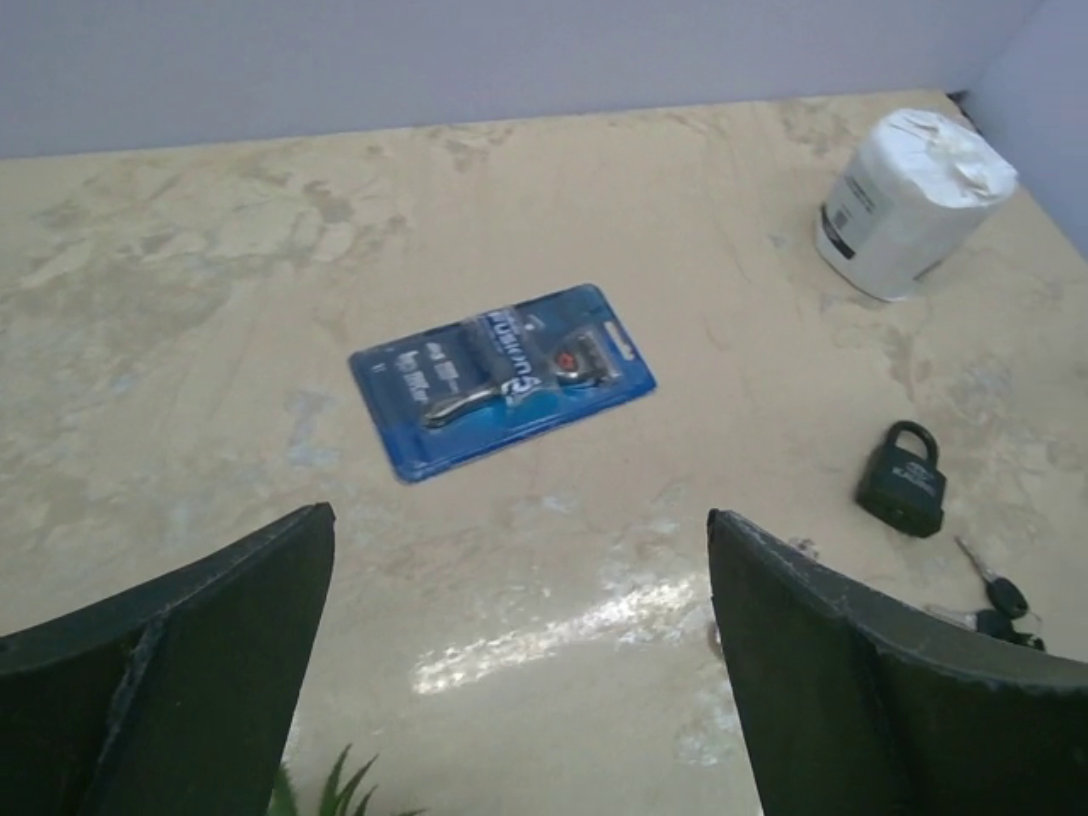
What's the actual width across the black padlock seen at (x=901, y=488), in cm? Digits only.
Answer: 5.4
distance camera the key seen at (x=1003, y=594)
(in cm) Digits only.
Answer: 45.4
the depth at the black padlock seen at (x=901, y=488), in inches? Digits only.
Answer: 17.8
